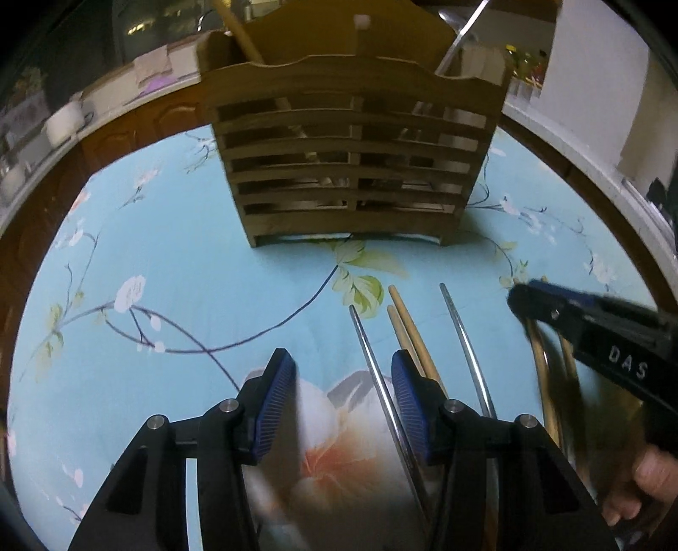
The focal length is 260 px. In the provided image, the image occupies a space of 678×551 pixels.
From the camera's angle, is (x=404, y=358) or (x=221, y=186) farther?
(x=221, y=186)

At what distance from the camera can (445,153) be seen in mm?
121

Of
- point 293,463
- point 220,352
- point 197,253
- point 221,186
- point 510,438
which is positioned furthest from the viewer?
point 221,186

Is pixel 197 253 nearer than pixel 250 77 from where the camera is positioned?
No

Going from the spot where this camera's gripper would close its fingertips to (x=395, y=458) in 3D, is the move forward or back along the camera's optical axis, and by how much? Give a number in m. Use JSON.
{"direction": "back", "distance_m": 0.036}

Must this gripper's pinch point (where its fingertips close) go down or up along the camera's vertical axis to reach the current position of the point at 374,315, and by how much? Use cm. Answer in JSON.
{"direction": "up", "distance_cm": 2.1}

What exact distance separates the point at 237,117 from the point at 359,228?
9.8cm

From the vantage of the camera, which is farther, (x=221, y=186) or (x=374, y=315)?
(x=221, y=186)

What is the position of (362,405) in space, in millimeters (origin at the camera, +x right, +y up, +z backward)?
(8, -52, -108)

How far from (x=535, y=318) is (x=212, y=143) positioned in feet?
1.205

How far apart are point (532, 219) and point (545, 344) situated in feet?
0.438

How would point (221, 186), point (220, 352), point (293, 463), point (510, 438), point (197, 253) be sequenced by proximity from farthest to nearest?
point (221, 186), point (197, 253), point (220, 352), point (293, 463), point (510, 438)

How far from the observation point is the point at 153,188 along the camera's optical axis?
21.1 centimetres

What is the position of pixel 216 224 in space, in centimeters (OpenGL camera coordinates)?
(-9.3, 4.8, -17.4)

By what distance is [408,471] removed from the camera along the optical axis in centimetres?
9.1

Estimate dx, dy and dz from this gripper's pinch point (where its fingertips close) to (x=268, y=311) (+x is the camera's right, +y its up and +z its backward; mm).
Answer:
(-39, 23, -4)

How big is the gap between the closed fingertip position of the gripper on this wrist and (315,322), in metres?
0.023

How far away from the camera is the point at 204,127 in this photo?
303 millimetres

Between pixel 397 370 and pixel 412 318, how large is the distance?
3.4cm

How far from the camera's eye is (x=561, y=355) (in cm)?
11.9

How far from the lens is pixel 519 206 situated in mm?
203

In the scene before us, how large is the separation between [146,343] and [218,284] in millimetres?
58

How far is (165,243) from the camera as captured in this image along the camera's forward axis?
16.3 cm

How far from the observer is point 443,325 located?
0.432 feet

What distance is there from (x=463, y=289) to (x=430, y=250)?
3.4 centimetres

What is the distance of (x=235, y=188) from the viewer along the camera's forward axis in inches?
5.30

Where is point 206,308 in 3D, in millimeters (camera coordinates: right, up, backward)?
(-78, -11, -134)
